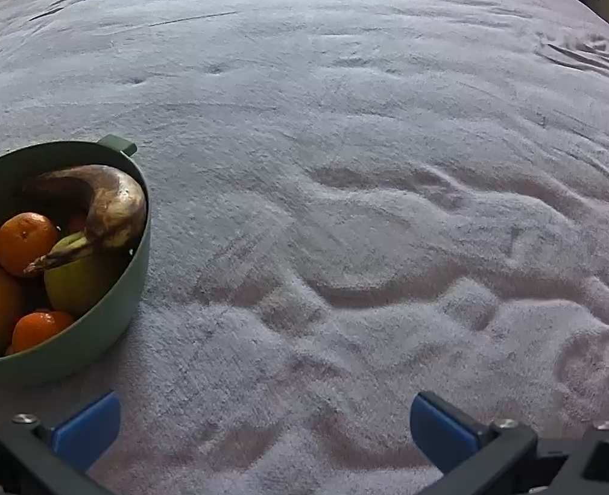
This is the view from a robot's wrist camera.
Question: Judging by depth only, is the spot at column 105, row 50 nearer to the viewer than the bare lilac plush bedspread @ column 364, row 152? Yes or no?
Answer: no

Question: Find the depth of the spot at column 430, row 107. (in millimeters)
Answer: 470

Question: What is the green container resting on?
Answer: A wrinkled, greyish-lilac plush cover

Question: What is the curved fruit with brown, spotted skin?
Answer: An overripe banana

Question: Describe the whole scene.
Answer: A green container holding a browning banana, several orange fruits and a yellow-green fruit sits at the left on a soft, wrinkled greyish-lilac cover. The rest of the cover is empty. Two blue-padded gripper fingers show at the bottom of the view.

Question: quick check: the spot at column 255, row 369 or the spot at column 127, row 151 closer to cam?
Answer: spot at column 255, row 369

